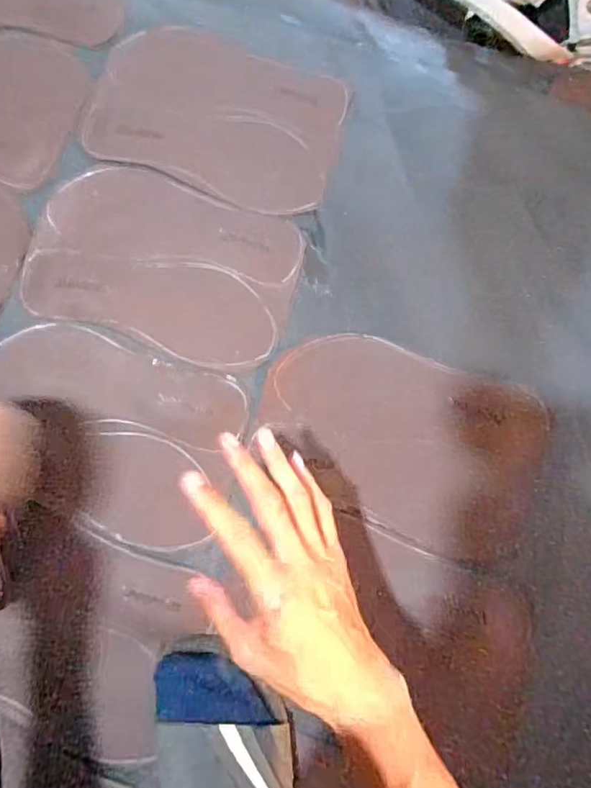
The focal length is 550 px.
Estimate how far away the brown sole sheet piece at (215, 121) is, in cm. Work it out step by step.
Edges: (100, 78), (335, 159)
Physical span ≈ 26.1 cm
Span in the image = √((335 - 100)² + (159 - 78)²) = 249 px
Distance from the camera = focal length × physical span / span in the image = 550 × 26.1 / 249 = 57.7 cm
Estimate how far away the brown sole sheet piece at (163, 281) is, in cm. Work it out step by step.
Edges: (35, 227), (292, 306)
Physical span ≈ 26.9 cm
Span in the image = √((292 - 35)² + (306 - 227)²) = 269 px
Distance from the camera = focal length × physical span / span in the image = 550 × 26.9 / 269 = 55.0 cm
